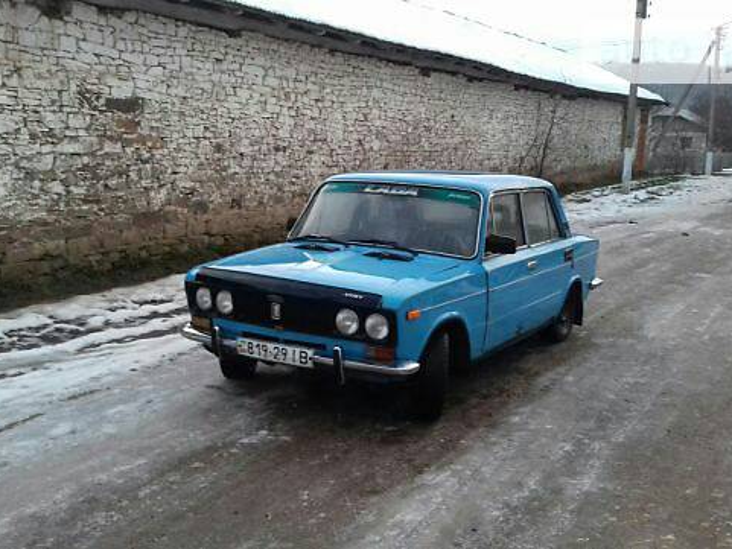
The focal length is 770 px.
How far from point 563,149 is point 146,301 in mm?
19777

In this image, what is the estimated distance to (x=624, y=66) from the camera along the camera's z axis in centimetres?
4173

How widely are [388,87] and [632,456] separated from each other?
469 inches

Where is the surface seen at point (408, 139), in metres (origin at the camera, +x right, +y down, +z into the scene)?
(0.90, -2.87, 16.27)

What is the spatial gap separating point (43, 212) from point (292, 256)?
453 cm

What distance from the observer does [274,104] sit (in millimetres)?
11990

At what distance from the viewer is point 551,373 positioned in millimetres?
5990

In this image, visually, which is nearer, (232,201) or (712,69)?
(232,201)

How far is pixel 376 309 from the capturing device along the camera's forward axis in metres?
4.29

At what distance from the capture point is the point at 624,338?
23.4 feet

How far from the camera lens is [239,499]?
3.72 meters

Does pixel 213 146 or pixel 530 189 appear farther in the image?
pixel 213 146

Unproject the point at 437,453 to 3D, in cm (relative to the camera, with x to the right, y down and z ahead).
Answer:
(40, 102, 435)

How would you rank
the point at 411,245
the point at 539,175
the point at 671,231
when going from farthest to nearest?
the point at 539,175 > the point at 671,231 > the point at 411,245

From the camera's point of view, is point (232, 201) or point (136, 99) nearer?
point (136, 99)

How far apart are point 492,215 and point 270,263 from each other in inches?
65.4

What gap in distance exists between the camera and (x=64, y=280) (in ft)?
28.0

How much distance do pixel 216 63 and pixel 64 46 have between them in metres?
2.63

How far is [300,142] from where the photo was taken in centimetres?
1278

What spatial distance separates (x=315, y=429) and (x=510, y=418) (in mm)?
1268

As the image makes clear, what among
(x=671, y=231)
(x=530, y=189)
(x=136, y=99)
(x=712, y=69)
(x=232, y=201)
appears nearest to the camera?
(x=530, y=189)

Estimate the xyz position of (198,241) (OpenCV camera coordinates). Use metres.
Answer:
(-2.38, -0.48, 10.80)

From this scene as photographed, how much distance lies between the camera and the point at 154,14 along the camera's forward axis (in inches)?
379
